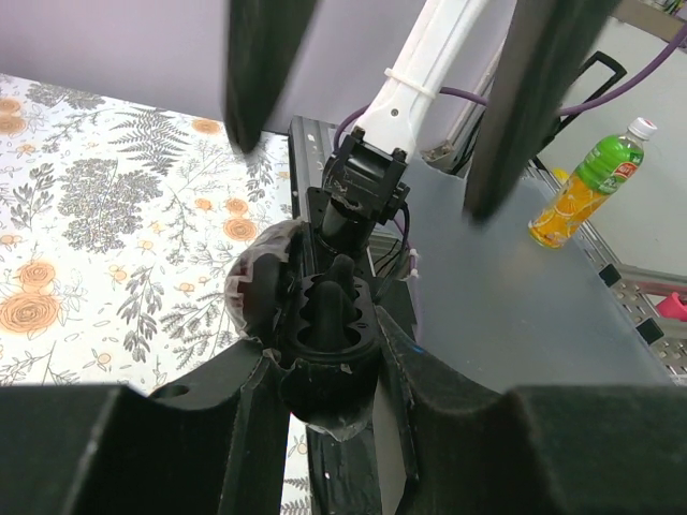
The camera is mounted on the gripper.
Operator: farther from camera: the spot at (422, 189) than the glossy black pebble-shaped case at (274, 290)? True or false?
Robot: True
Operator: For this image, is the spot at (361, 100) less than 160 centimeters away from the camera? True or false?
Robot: True
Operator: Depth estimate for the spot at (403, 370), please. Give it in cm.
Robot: 8.7 centimeters
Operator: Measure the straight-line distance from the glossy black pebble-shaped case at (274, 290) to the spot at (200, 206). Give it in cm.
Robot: 43.9 centimeters
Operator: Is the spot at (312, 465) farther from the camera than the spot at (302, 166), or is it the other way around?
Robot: The spot at (302, 166)
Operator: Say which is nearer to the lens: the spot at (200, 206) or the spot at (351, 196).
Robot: The spot at (351, 196)
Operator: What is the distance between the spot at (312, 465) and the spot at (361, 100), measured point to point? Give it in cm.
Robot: 57.2 centimeters
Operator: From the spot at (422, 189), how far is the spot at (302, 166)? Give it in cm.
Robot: 20.5 centimeters
